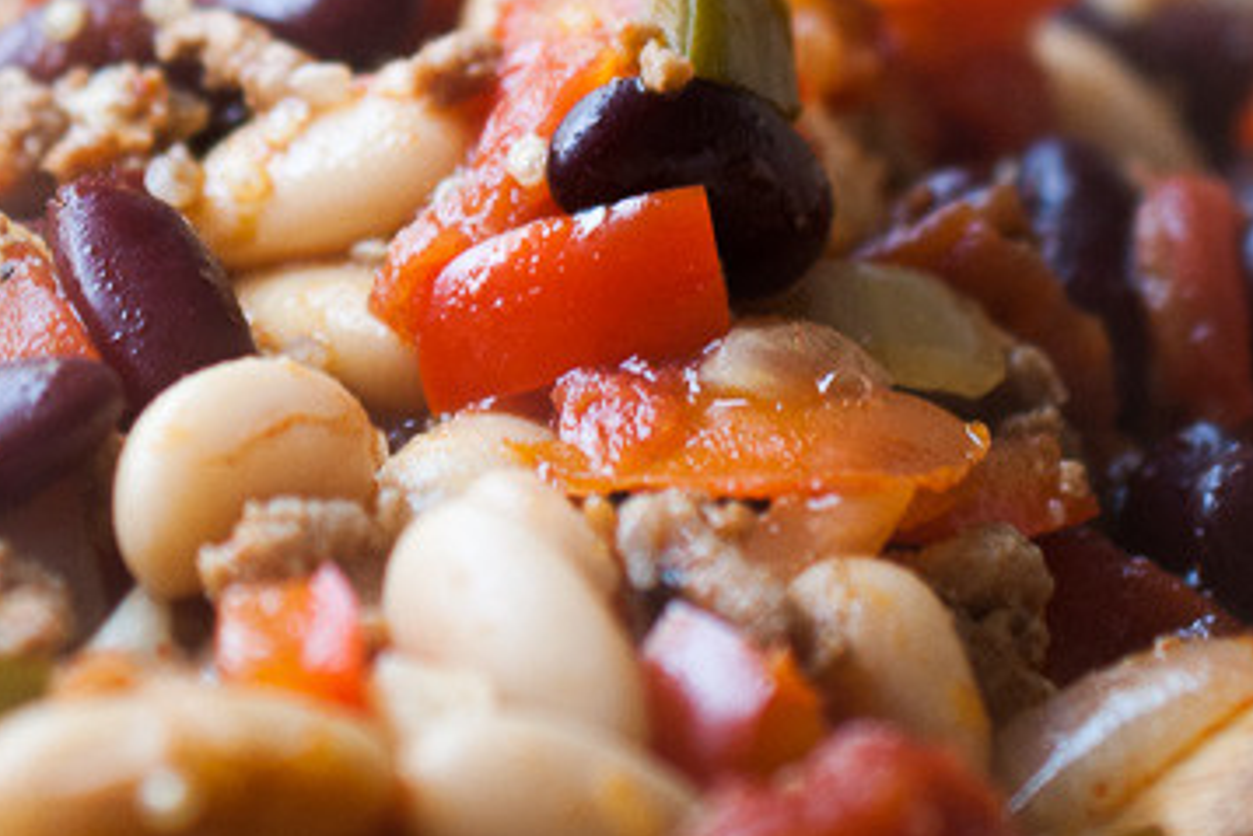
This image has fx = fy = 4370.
The depth of the diced tomato at <754, 435> is 0.18m.
Relative to the camera, the white bean at <176, 788> sits at a depth of 0.15m.
The distance between the camera and the diced onion at <1132, 725> comes out to 0.17m.
The camera sees the surface at <208, 71> at a depth of 0.20m.
From the viewpoint of this photo, the surface at <1233, 313> is 0.21m away.
Comparing the surface at <64, 809> with the surface at <939, 484>, the object at greater depth is the surface at <939, 484>.
The white bean at <176, 788> and the diced onion at <1132, 725> sit about 0.05m from each other.
The straight-line distance between the surface at <64, 809> and the surface at <939, 484> is 0.05m.
